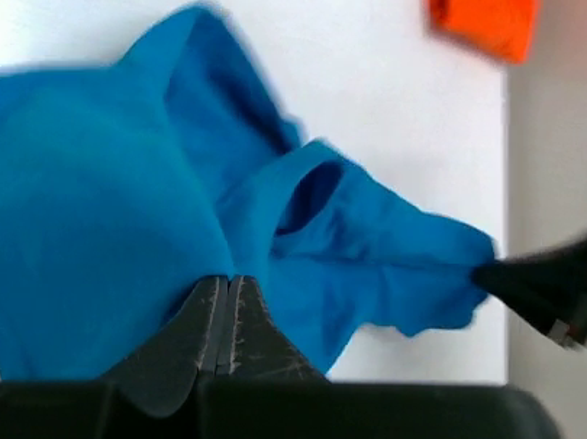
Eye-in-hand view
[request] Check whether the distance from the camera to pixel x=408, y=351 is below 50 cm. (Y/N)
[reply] N
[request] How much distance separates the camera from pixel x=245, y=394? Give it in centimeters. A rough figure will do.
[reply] About 3 cm.
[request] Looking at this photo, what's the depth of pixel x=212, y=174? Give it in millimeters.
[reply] Around 384 mm.
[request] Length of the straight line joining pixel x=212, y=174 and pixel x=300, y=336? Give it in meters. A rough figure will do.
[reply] I get 0.14 m.
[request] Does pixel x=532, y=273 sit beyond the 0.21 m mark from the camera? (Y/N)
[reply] Y
